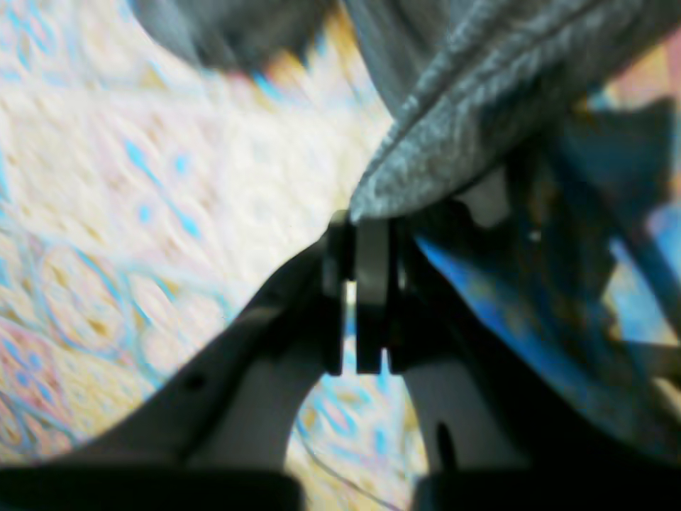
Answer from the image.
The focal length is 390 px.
How far away from the viewer does the spot at pixel (67, 38) sit? Use a full sentence.
Measured from the camera, the spot at pixel (67, 38) is 8.0 in away.
Please report the distance between the lens and the spot at pixel (59, 310). Use a full sentence.
The camera is separated from the spot at pixel (59, 310) by 11.8 in.
Now find how far the spot at pixel (59, 310) is from the spot at pixel (67, 38). Use a full sentence.
The straight-line distance between the spot at pixel (67, 38) and the spot at pixel (59, 310) is 7.6 in.
Using depth, how far is the spot at pixel (55, 297) from the spot at pixel (625, 77)? Use a full sentence.
In the real scene, the spot at pixel (55, 297) and the spot at pixel (625, 77) are separated by 14.0 in, point to point.
Are the camera and the spot at pixel (138, 136) less than 10 in apart?
yes
Between the spot at pixel (655, 164) and the spot at pixel (55, 297), which is further from where the shot was taken? Use a full sentence.
Of the pair the spot at pixel (55, 297) and the spot at pixel (655, 164), the one farther out is the spot at pixel (55, 297).
Depth of the spot at pixel (625, 77) from the viewer? Use a full sentence.
From the lens, the spot at pixel (625, 77) is about 4.2 in away.
does the spot at pixel (210, 152) exceed 4 in in distance from the camera
yes
